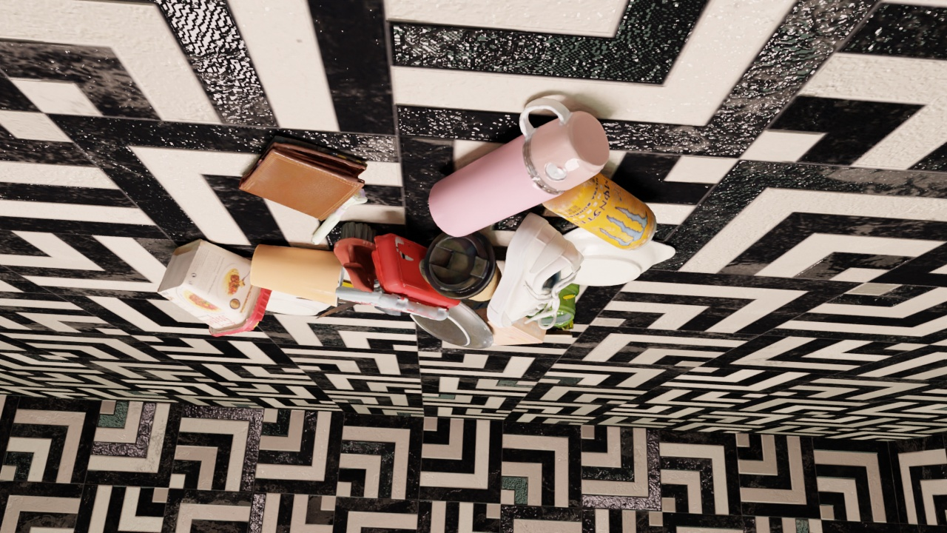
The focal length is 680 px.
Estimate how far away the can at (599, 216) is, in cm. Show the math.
Opposite edges: (565, 191), (651, 238)
True size across the view: about 10.3 cm
Size in pixels = sqrt((651 - 565)^2 + (238 - 191)^2) = 98 px
Distance from the camera = focal length * true size / size in pixels = 680 * 10.3 / 98 = 71.5 cm
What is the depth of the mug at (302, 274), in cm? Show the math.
Opposite edges: (251, 263), (341, 279)
True size across the view: about 12.9 cm
Size in pixels = sqrt((341 - 251)^2 + (279 - 263)^2) = 91 px
Distance from the camera = focal length * true size / size in pixels = 680 * 12.9 / 91 = 96.4 cm
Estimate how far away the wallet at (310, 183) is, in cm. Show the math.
Opposite edges: (259, 156), (356, 193)
True size across the view: about 11.0 cm
Size in pixels = sqrt((356 - 259)^2 + (193 - 156)^2) = 104 px
Distance from the camera = focal length * true size / size in pixels = 680 * 11.0 / 104 = 71.9 cm
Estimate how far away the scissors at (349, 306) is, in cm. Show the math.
Opposite edges: (311, 315), (401, 313)
True size across the view: about 13.4 cm
Size in pixels = sqrt((401 - 311)^2 + (315 - 313)^2) = 90 px
Distance from the camera = focal length * true size / size in pixels = 680 * 13.4 / 90 = 101.2 cm
